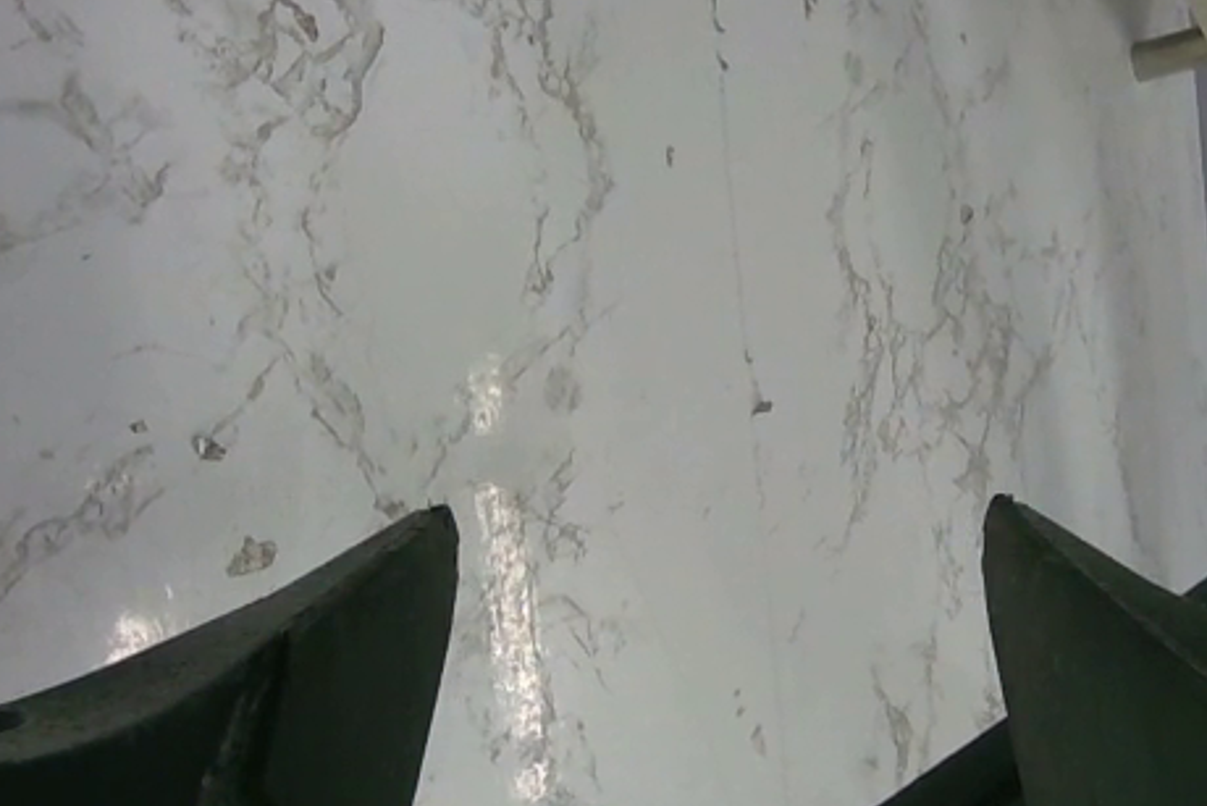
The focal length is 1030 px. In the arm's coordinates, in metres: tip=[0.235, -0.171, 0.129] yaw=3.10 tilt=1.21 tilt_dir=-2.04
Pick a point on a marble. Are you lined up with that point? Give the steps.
Marble: pixel (746, 242)
Going straight down, the gripper lands at: (324, 538)
Gap right in the picture ≈ 0.140 m
Gap up in the picture ≈ 0.098 m
Picture right, in the arm's axes = (cos(yaw), sin(yaw)) = (cos(3.10), sin(3.10)) = (-0.999, 0.042)
Picture up, in the arm's axes = (-sin(yaw), cos(yaw)) = (-0.042, -0.999)
Move = gap right × picture right + gap up × picture up = 0.140 × (-0.999, 0.042) + 0.098 × (-0.042, -0.999) = (-0.144, -0.092) m
Target = tip + move = (0.235, -0.171) + (-0.144, -0.092) = (0.091, -0.263) m
Distance to move = √((-0.144)² + (-0.092)²) = 0.171 m
Lined up (within 0.02 m)? 0.171 ≥ 0.02, so no
